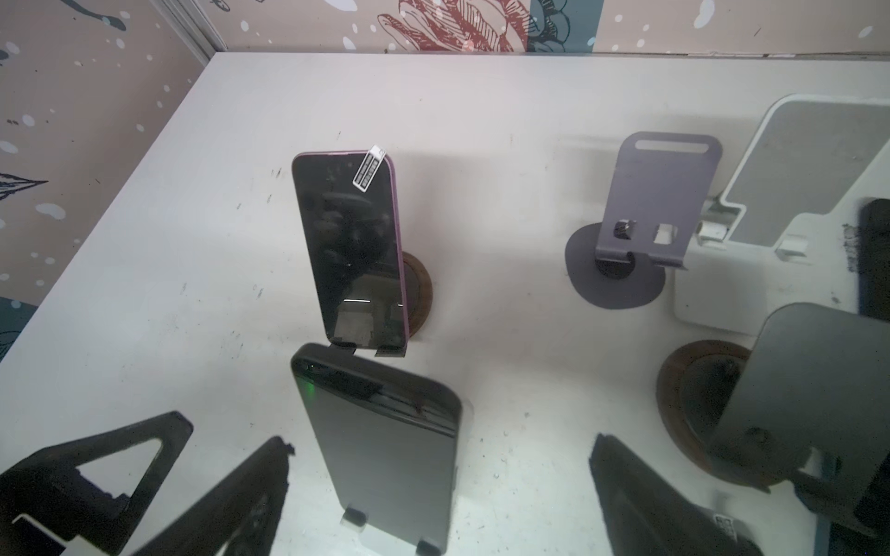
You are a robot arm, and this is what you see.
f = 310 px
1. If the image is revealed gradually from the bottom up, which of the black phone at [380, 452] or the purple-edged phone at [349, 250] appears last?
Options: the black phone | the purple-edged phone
the purple-edged phone
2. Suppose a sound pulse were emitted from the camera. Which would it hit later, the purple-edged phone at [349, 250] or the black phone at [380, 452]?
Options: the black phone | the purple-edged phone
the purple-edged phone
